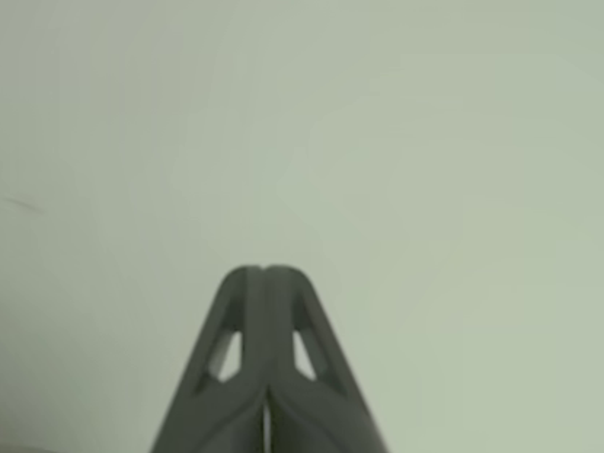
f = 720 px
Q1. Tell me the distance between the camera and point (368, 286). Use a full sentence.
A1. Relative to the camera, point (368, 286) sits at a depth of 88.1 cm.

Q2. What's the depth of point (440, 166) in this frame? Use a full sentence.
A2. From where the picture was taken, point (440, 166) is about 79.1 cm away.

Q3. camera to point (162, 117) distance pls
Use a full sentence.
A3. Looking through the camera, point (162, 117) is about 76.2 cm away.

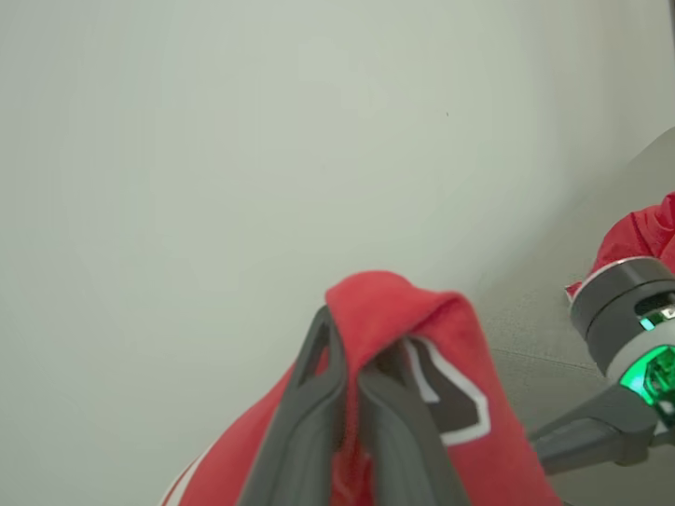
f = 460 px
Q4. Tell me the distance between the camera and point (281, 159). Use a full sentence.
A4. Relative to the camera, point (281, 159) sits at a depth of 77.6 cm.

Q5. What's the depth of point (26, 71) in this frame? Use a full sentence.
A5. From where the picture was taken, point (26, 71) is about 56.6 cm away.

Q6. camera to point (549, 57) distance pls
Use a full sentence.
A6. Looking through the camera, point (549, 57) is about 117.5 cm away.

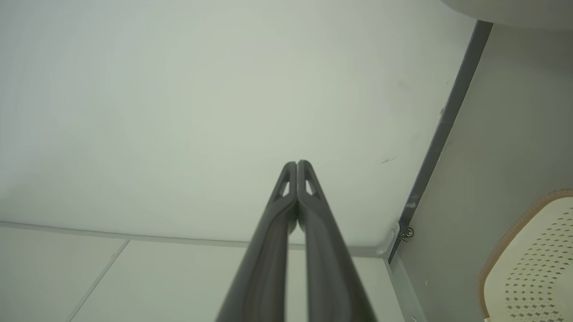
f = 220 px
Q7. Tell me the distance between the camera and point (395, 201). Use a full sentence.
A7. Relative to the camera, point (395, 201) sits at a depth of 91.2 cm.

Q8. What's the depth of point (361, 72) in this frame? Use a full sentence.
A8. From where the picture was taken, point (361, 72) is about 65.3 cm away.

Q9. camera to point (117, 65) distance pls
Use a full sentence.
A9. Looking through the camera, point (117, 65) is about 64.4 cm away.

